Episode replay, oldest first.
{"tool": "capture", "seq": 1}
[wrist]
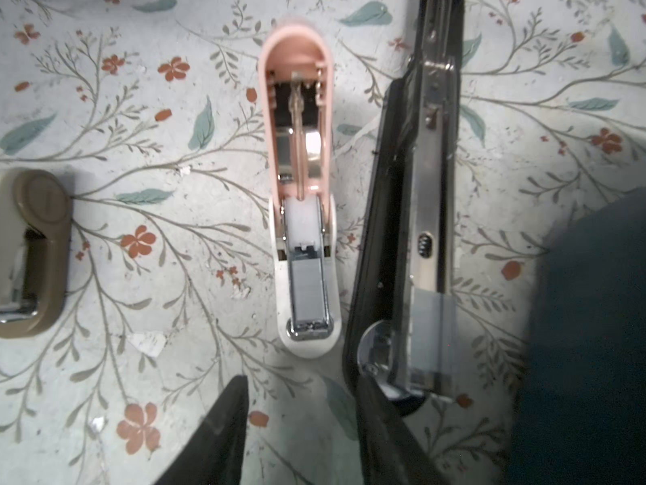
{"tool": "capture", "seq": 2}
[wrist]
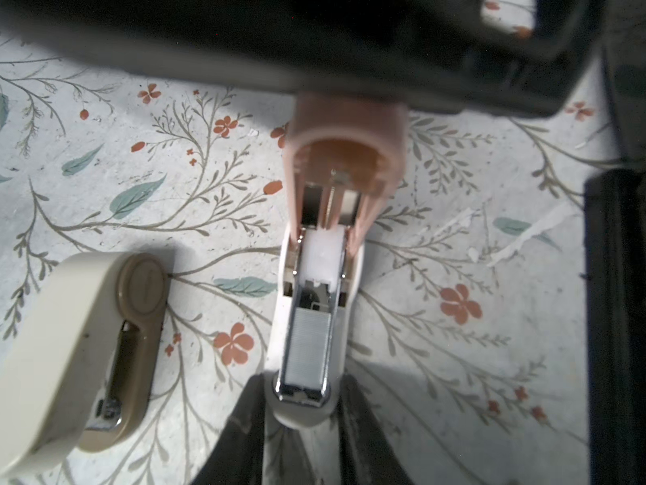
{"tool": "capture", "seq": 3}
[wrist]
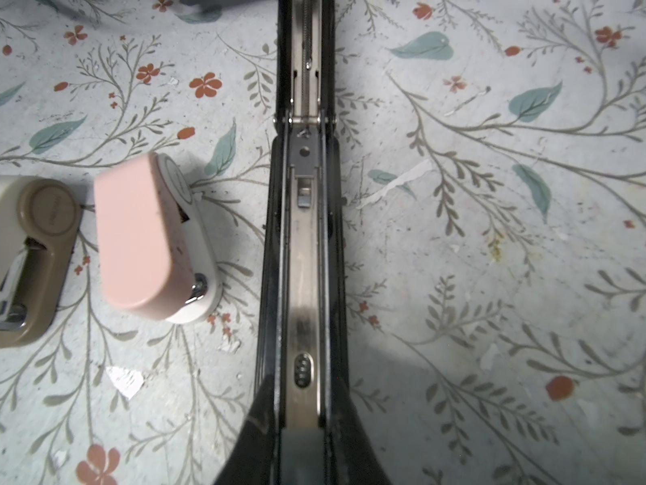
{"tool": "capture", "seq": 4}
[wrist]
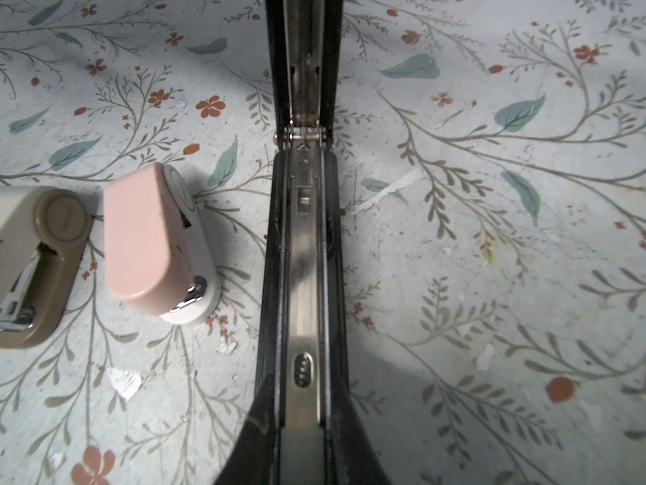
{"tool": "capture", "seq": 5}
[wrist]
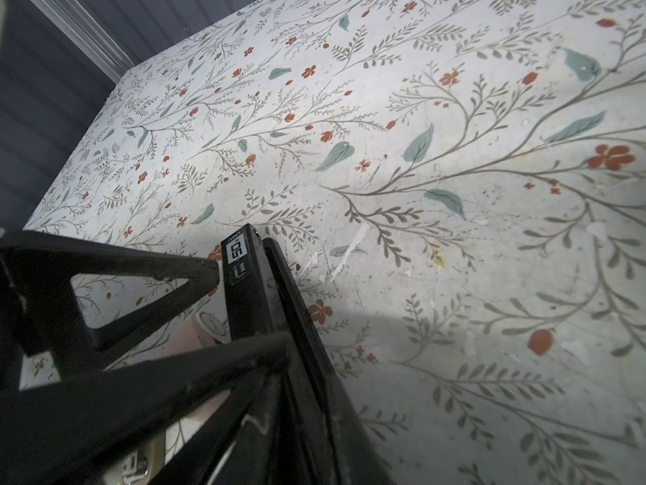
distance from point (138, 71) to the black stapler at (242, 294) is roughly 63.8 cm
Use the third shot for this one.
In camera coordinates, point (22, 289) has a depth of 10.5 cm.
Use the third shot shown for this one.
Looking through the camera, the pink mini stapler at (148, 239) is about 8.2 cm away.
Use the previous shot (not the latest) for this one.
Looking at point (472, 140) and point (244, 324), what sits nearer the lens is point (244, 324).
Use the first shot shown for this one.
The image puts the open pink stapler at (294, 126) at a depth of 9.5 cm.
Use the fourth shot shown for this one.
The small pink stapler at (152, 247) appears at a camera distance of 8.6 cm.
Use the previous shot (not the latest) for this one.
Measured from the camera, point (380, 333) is 11.5 cm away.
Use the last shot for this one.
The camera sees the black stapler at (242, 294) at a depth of 13.9 cm.
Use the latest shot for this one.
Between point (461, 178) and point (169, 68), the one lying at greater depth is point (169, 68).
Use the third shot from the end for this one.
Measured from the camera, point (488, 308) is 11.8 cm away.
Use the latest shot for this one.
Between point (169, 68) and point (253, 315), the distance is 52.7 cm.
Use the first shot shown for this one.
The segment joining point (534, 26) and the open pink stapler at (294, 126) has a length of 18.5 cm.
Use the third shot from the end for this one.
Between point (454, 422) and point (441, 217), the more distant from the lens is point (441, 217).
